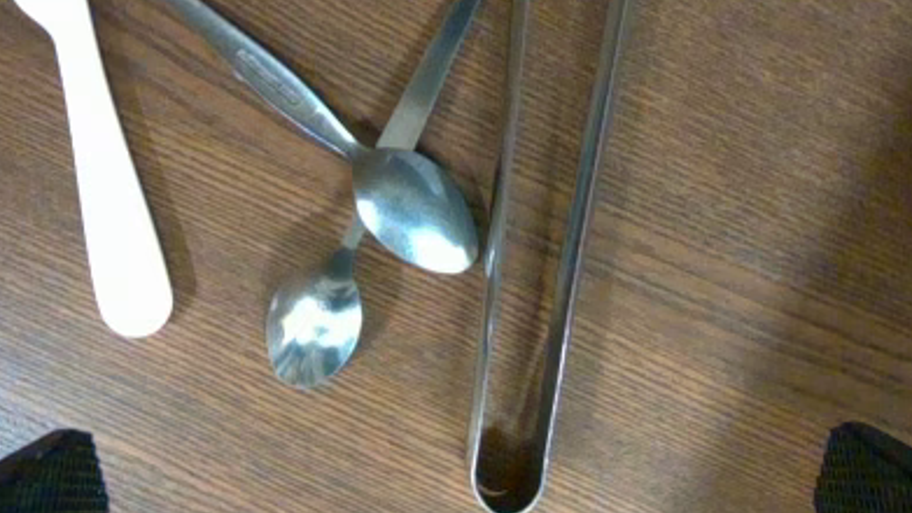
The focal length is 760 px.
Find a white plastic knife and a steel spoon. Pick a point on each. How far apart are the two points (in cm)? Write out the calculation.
White plastic knife: at (129, 276), depth ≈ 22.4 cm
Steel spoon: at (409, 201), depth ≈ 22.1 cm
Gap in the image plane ≈ 8.6 cm
Depth gap = 22.4 - 22.1 = 0.3 cm
Total distance = √(gap in the image plane² + depth gap²) = √(8.6² + 0.3²) = 8.6 cm
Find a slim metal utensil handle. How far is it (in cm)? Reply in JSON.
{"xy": [507, 502], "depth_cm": 23.1}
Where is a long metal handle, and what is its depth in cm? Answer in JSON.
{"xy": [248, 57], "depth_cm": 23.0}
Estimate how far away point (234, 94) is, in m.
0.23
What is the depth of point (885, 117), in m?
0.24
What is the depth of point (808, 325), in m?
0.24
